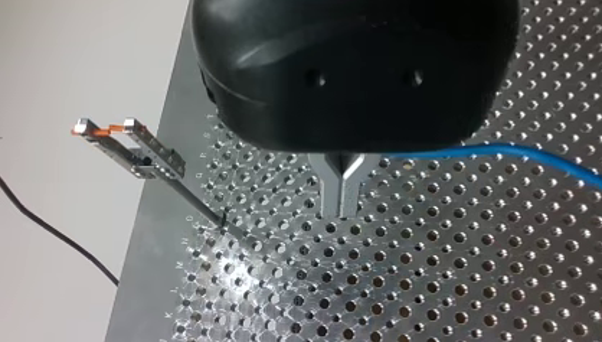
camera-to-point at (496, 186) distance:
35cm
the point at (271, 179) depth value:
38cm
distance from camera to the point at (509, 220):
34cm
